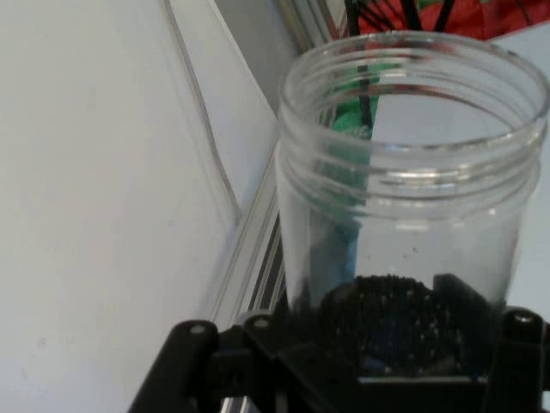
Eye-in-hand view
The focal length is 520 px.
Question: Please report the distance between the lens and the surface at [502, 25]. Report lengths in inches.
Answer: 36.7in

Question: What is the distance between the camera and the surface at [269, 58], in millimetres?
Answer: 962mm

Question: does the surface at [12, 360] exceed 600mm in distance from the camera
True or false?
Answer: False

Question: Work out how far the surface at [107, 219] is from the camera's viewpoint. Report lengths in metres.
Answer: 0.549m

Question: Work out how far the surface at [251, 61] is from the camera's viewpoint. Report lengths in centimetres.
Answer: 89.5cm

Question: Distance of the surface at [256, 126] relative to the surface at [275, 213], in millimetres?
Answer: 223mm

